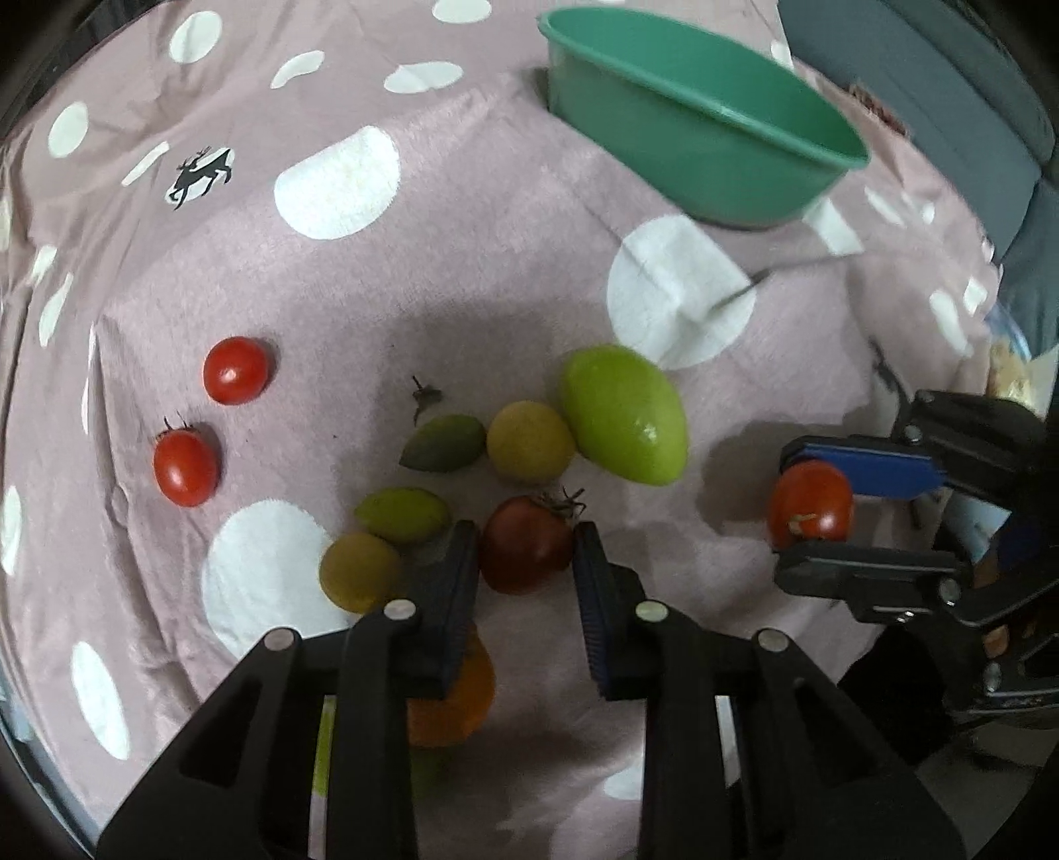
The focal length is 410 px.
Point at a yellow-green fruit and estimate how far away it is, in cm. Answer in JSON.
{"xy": [357, 573], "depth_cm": 11.0}
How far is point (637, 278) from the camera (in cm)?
15.4
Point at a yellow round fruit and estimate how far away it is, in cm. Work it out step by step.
Position in the image: (529, 442)
Edge pixels: (509, 404), (549, 483)
Apparent size = √((549 − 509)² + (483 − 404)²) = 89 px
Physical size ≈ 2.8 cm
Depth = focal length × physical size / apparent size = 410 × 2.8 / 89 = 12.9 cm
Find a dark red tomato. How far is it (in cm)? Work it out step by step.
Position in the image: (526, 553)
Edge pixels: (525, 495), (525, 593)
Apparent size = 593 − 495 = 98 px
Physical size ≈ 2.8 cm
Depth = focal length × physical size / apparent size = 410 × 2.8 / 98 = 11.7 cm
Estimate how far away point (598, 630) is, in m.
0.077
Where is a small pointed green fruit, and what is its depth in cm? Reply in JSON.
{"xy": [441, 442], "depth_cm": 13.0}
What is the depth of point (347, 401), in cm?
14.5
